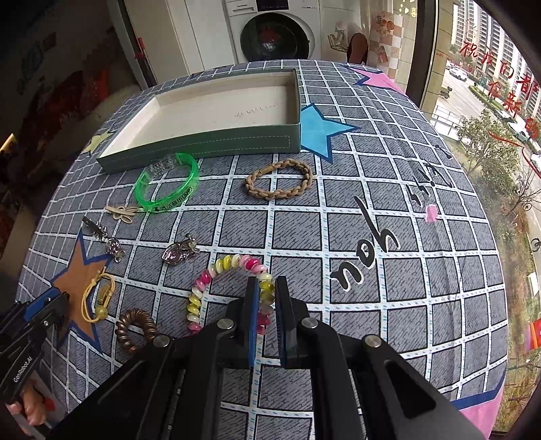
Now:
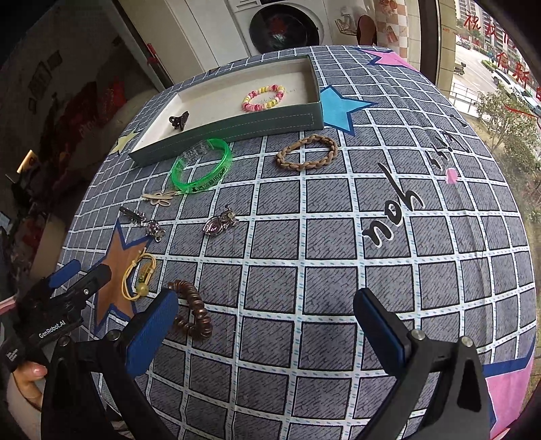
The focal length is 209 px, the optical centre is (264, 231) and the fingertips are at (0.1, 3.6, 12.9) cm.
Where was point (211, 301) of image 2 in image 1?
[169, 334]
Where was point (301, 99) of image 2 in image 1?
[279, 117]
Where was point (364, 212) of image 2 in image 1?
[334, 251]
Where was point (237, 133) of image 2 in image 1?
[207, 149]
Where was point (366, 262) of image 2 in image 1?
[332, 307]
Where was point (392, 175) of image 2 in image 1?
[368, 211]
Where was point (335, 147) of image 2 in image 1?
[310, 175]
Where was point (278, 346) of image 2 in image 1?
[236, 385]
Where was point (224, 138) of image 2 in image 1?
[193, 154]
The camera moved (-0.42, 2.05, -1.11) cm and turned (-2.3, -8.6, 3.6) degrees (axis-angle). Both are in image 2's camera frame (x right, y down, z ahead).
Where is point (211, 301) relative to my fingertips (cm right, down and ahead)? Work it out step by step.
Same point in image 1: (169, 334)
Lens distortion: too large to triangulate
Depth ≈ 15.4 cm
Right of the camera ≈ -4.2 cm
Down from the camera ≈ 5.6 cm
From the fingertips = (right, down, depth) − fingertips = (-4.2, 5.6, 15.4) − (0.1, 3.6, 12.9) = (-4.3, 2.0, 2.5) cm
Between the fingers? no
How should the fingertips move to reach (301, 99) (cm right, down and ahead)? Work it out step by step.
Same point in image 1: (279, 117)
Lens distortion: too large to triangulate
Depth ≈ 24.2 cm
Right of the camera ≈ 5.0 cm
Down from the camera ≈ -18.0 cm
From the fingertips = (right, down, depth) − fingertips = (5.0, -18.0, 24.2) − (0.1, 3.6, 12.9) = (4.9, -21.6, 11.3) cm
Between the fingers? no
